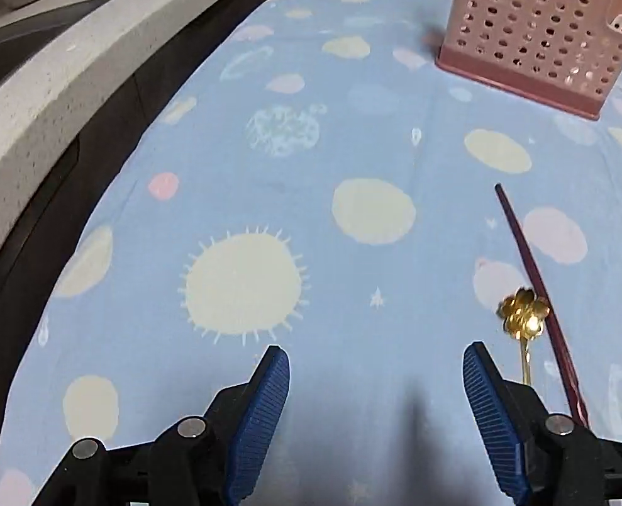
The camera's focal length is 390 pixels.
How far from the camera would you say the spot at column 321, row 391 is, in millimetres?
Roughly 164 millimetres from the viewpoint.
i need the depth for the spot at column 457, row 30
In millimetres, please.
Depth: 295 millimetres.
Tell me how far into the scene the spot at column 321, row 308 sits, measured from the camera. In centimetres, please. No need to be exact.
Maybe 19 centimetres.
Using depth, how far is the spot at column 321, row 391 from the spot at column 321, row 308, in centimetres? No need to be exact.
Best guess: 4 centimetres.
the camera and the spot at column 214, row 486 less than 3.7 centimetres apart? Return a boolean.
false
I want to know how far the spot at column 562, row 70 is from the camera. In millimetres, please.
I'd say 276 millimetres.
